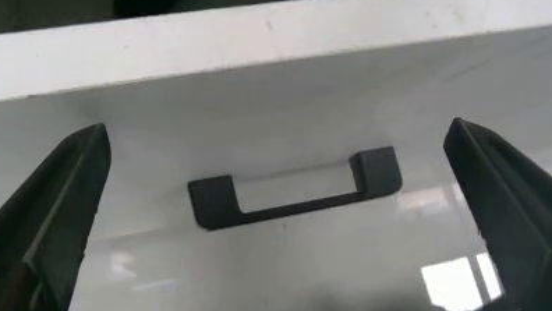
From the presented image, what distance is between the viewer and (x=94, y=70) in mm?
118

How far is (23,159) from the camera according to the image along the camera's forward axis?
14.6 cm

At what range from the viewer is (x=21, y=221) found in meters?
0.090

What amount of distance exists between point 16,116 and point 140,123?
0.037m

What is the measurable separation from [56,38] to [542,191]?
0.412 feet

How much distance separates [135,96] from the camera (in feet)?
0.418

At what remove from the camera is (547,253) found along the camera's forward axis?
90 mm

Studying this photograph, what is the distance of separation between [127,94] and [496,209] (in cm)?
9.9

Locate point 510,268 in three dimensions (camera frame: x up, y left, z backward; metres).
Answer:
(-0.025, -0.053, -0.104)

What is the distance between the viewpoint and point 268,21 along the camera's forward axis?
0.441ft

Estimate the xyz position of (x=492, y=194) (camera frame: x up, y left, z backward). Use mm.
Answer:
(-9, -51, -110)

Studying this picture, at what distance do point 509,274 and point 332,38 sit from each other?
0.078m

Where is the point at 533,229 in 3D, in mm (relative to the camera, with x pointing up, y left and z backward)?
(-15, -52, -94)

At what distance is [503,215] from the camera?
0.345 ft

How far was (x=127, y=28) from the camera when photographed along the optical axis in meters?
0.124

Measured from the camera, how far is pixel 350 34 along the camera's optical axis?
0.139 metres
